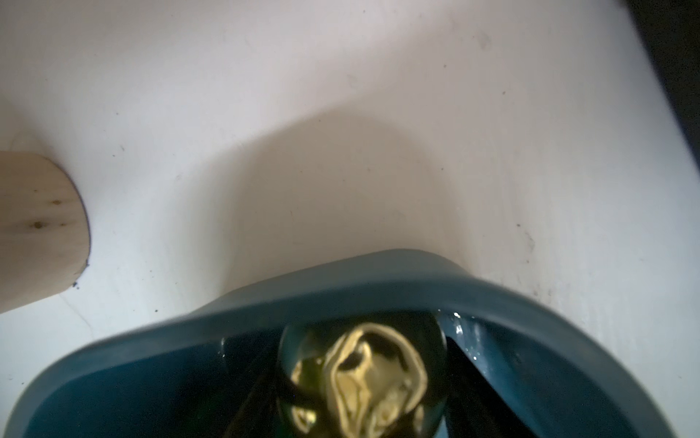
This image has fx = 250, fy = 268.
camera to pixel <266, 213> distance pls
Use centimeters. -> 11.3 cm, roughly.
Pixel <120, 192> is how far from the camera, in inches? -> Pixel <120, 192> sits about 4.8 in away.
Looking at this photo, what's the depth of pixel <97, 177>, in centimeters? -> Close to 12.3 cm.
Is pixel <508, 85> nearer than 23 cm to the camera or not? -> Yes.
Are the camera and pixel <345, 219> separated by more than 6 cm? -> Yes.
